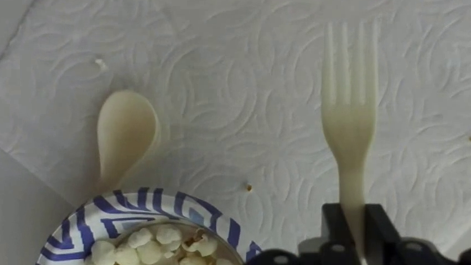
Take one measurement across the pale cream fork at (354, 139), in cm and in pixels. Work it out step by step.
True size ~ 2.0 cm
Edges: (325, 139), (373, 139)
Size in pixels = 373 - 325 = 48 px
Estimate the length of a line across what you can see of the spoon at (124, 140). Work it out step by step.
True size ~ 3.5 cm
Edges: (97, 141), (155, 140)
Size in pixels = sqrt((155 - 97)**2 + (141 - 140)**2) = 58 px
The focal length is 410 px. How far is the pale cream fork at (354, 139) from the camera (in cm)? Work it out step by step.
Distance from the camera = focal length * true size / size in pixels = 410 * 2.0 / 48 = 17.1 cm
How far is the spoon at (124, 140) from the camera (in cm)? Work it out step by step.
Distance from the camera = focal length * true size / size in pixels = 410 * 3.5 / 58 = 24.7 cm
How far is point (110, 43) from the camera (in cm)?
24.1
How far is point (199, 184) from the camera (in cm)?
24.5
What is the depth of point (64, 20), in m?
0.242
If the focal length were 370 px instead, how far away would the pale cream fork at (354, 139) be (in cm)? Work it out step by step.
Distance from the camera = focal length * true size / size in pixels = 370 * 2.0 / 48 = 15.4 cm
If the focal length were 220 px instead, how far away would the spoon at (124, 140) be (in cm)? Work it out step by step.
Distance from the camera = focal length * true size / size in pixels = 220 * 3.5 / 58 = 13.3 cm
